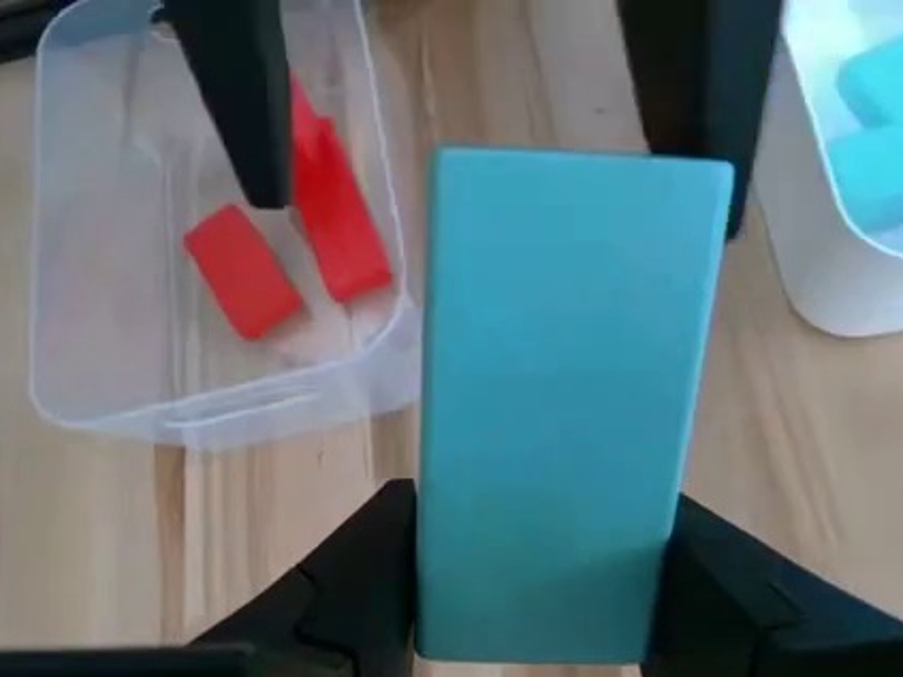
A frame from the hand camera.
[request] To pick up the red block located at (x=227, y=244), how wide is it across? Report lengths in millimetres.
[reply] Probably around 33 mm.
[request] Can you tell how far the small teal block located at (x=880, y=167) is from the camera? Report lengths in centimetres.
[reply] Close to 27.9 cm.
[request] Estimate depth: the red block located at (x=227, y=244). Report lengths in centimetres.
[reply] Depth: 32.5 cm.
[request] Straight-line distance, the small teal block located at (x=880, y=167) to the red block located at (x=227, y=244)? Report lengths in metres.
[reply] Somewhere around 0.285 m.
